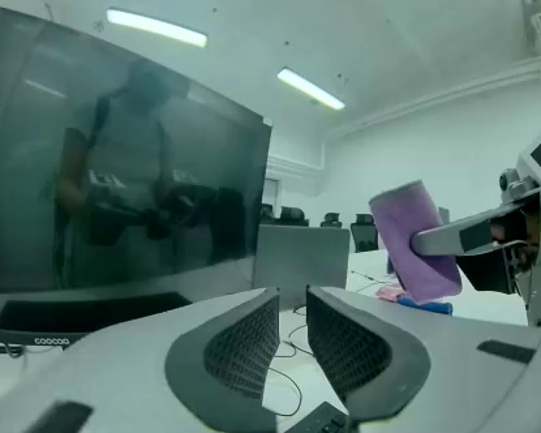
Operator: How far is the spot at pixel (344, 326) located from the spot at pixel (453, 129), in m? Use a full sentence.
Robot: As the crow flies, the spot at pixel (344, 326) to the spot at pixel (453, 129) is 3.402 m.
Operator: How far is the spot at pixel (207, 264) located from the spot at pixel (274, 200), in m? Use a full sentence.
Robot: As the crow flies, the spot at pixel (207, 264) to the spot at pixel (274, 200) is 3.576 m.
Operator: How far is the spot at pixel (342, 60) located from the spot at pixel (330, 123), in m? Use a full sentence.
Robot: As the crow flies, the spot at pixel (342, 60) to the spot at pixel (330, 123) is 1.566 m.
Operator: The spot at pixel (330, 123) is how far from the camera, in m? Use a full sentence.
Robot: Looking through the camera, the spot at pixel (330, 123) is about 3.795 m away.
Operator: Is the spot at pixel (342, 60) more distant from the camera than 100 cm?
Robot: Yes
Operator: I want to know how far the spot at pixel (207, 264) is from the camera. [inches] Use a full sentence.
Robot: The camera sees the spot at pixel (207, 264) at a depth of 11.7 in.
